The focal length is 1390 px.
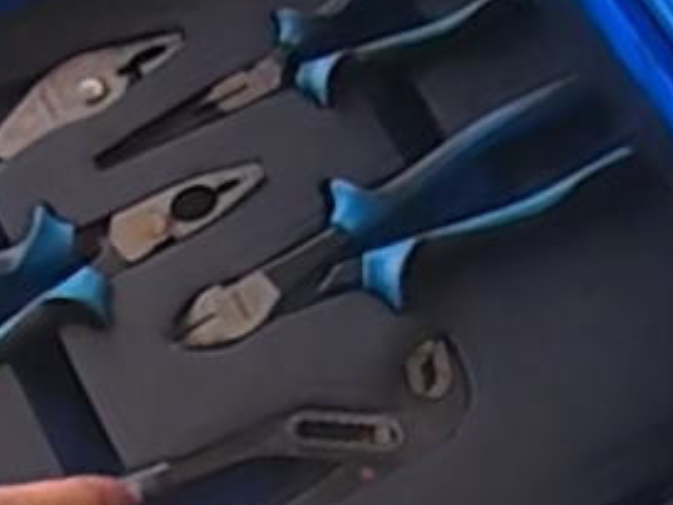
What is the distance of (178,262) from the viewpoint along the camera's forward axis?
56.6cm

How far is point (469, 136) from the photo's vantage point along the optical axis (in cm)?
58.5

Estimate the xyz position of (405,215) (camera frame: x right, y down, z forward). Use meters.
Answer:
(0.028, -0.015, 0.573)

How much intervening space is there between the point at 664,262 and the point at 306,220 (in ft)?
0.472

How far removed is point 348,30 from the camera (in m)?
0.601

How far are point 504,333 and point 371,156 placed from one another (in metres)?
0.091

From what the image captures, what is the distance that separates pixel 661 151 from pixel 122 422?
24.6cm

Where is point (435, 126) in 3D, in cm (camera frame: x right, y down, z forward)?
(4.1, -5.2, 58.9)

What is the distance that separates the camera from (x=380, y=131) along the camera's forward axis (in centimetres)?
58.7

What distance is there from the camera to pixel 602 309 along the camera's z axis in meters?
0.569

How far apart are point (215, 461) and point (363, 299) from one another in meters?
0.089

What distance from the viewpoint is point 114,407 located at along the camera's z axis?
54.3cm

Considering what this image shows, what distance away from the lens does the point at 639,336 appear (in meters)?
0.567

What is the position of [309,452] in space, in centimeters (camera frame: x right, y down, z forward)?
(-1.1, 7.8, 54.3)

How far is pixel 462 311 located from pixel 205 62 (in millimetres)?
153

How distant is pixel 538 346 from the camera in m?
0.564

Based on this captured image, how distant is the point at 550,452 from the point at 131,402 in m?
0.165

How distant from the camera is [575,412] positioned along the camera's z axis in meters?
0.558
